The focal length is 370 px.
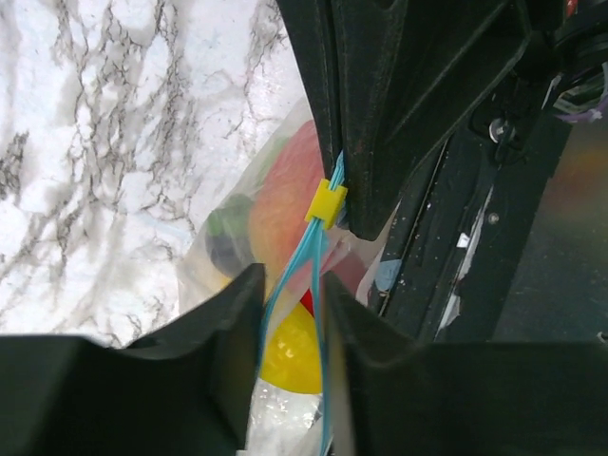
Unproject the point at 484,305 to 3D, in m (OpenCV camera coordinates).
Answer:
(0.197, 0.081, 0.412)

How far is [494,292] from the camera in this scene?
413 mm

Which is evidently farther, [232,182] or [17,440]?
[232,182]

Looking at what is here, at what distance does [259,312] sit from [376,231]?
4.9 cm

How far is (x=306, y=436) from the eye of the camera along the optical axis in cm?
38.8

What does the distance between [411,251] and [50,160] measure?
1.256ft

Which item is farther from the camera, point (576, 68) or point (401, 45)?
point (576, 68)

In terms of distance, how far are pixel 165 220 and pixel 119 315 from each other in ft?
0.35

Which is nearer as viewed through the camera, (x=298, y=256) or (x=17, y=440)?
(x=17, y=440)

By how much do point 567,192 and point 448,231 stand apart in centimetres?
15.0

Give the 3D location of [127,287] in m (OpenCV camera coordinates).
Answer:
(-0.180, 0.055, 0.373)

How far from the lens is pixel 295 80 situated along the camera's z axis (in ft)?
1.29

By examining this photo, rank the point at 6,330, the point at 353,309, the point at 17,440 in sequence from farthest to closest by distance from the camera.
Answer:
the point at 6,330 > the point at 353,309 > the point at 17,440

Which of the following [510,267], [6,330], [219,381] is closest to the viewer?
[219,381]

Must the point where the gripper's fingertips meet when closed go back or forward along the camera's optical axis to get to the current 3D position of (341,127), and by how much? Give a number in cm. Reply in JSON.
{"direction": "back", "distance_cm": 4.1}

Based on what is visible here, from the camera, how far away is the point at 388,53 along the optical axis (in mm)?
82

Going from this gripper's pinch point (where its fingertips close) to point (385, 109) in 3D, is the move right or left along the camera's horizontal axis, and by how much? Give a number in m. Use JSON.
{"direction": "right", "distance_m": 0.027}

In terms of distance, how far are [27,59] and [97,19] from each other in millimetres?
79

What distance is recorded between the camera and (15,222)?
36.2cm

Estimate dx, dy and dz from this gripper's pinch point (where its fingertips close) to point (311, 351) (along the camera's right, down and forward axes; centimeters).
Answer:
(0.9, 5.5, 8.0)

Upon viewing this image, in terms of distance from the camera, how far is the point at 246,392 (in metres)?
0.10

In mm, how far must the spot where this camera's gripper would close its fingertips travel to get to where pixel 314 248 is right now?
35

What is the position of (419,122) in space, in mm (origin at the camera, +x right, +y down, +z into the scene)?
(36, -35, 117)

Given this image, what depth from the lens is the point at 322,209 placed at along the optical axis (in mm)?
113

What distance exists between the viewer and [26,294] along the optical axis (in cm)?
36.2

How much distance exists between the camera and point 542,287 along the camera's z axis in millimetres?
420

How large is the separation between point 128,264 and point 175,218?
0.213 feet
